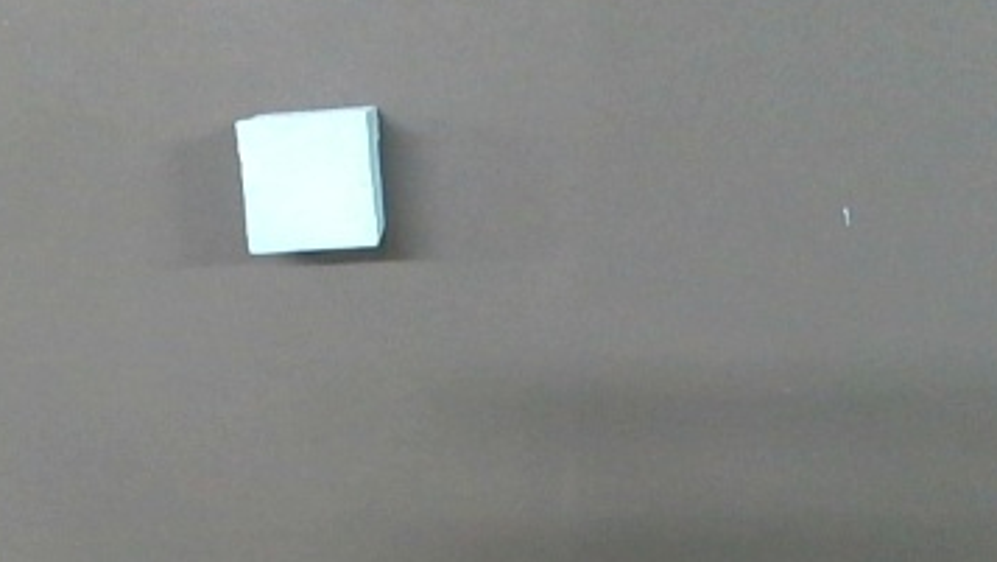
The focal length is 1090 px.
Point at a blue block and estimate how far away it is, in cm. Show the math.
Location: (314, 188)
Endpoints: (306, 113), (316, 250)
Size in pixels = sqrt((316 - 306)**2 + (250 - 113)**2) = 137 px
Actual size ~ 6.1 cm
Depth = focal length * actual size / size in pixels = 1090 * 6.1 / 137 = 48.5 cm
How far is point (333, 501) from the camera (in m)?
0.585
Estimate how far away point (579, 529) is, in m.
0.582
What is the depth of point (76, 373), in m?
0.571
